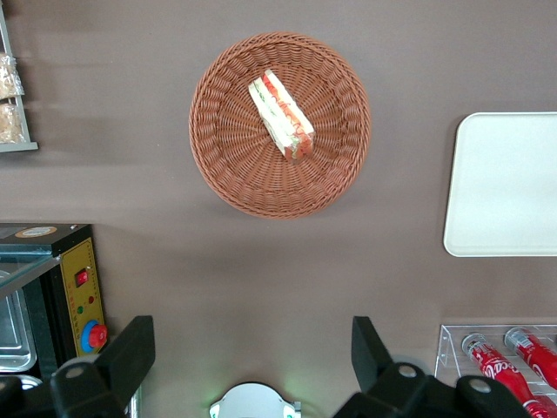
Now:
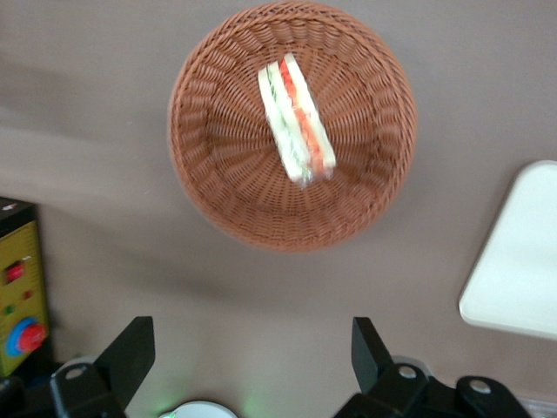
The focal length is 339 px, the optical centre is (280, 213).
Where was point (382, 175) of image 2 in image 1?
[353, 145]
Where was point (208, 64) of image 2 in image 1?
[212, 88]
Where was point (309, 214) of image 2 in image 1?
[306, 190]
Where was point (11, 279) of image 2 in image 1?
[80, 283]
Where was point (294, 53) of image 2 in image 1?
[271, 69]
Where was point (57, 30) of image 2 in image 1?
[100, 88]
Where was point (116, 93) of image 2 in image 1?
[146, 124]
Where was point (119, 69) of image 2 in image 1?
[147, 106]
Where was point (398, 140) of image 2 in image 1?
[358, 115]
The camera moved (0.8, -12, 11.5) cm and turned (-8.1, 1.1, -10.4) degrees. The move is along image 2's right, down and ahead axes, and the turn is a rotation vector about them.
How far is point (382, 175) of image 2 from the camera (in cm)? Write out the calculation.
Same point in image 1: (353, 145)
Lens distortion: small
With the camera's turn undone = (353, 145) rotated by (8.1, -1.1, 10.4) degrees = (365, 108)
Shift in y = 108 − 175 = -67 px
Pixels from centre = 108 − 213 = -105 px
Depth = (focal length × move down − pixels from centre × move ahead) ÷ shift = (339 × (-12) − (-105) × 11.5) ÷ (-67) = (-4068 − (-1207.5)) ÷ (-67) = -2860.5 ÷ (-67) = 42.7 cm
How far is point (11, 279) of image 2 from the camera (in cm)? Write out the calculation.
Same point in image 1: (80, 283)
Lens distortion: small
With the camera's turn undone = (80, 283) rotated by (8.1, -1.1, 10.4) degrees = (68, 197)
Shift in y = 197 − 279 = -82 px
Pixels from centre = 197 − 213 = -16 px
Depth = (focal length × move down − pixels from centre × move ahead) ÷ shift = (339 × (-12) − (-16) × 11.5) ÷ (-82) = (-4068 − (-184)) ÷ (-82) = -3884 ÷ (-82) = 47.4 cm
